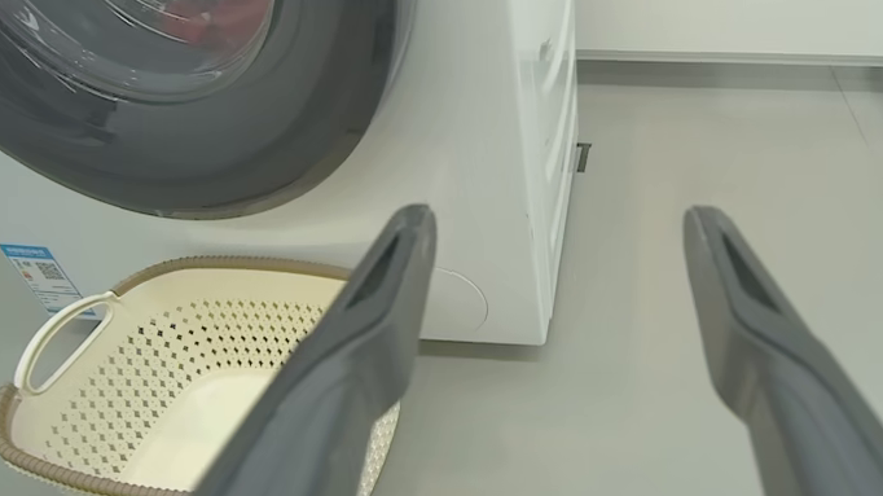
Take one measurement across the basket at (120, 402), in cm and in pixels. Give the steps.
Actual size ≈ 24.0 cm
Opposite edges: (58, 488), (228, 258)
Size in pixels = √((228 - 58)² + (488 - 258)²) = 286 px
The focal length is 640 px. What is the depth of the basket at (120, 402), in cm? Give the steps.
Distance from the camera = focal length · actual size / size in pixels = 640 · 24.0 / 286 = 53.7 cm
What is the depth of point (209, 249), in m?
0.626
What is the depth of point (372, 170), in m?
0.546
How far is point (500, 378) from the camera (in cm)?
67.1
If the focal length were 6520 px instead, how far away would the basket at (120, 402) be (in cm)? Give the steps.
Distance from the camera = focal length · actual size / size in pixels = 6520 · 24.0 / 286 = 547.1 cm
